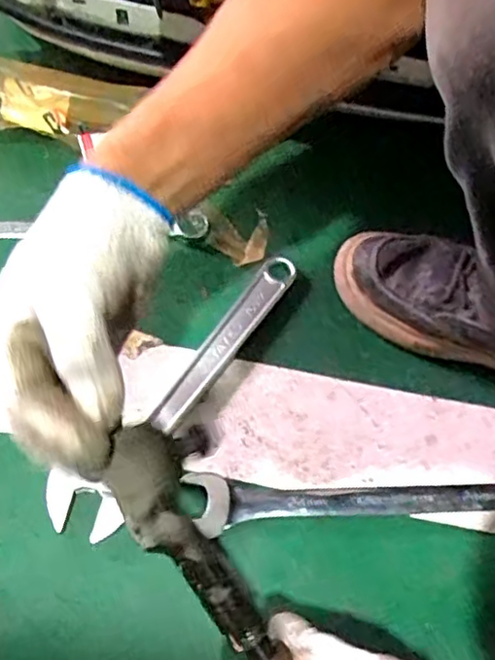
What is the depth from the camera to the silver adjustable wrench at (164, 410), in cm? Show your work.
Opposite edges: (49, 517), (296, 275)
Actual size parallel to the image plane ≈ 27.6 cm
Size in pixels = √((296 - 49)² + (517 - 275)²) = 346 px
Focal length ≈ 650 px
Distance from the camera = focal length × actual size / size in pixels = 650 × 27.6 / 346 = 51.8 cm
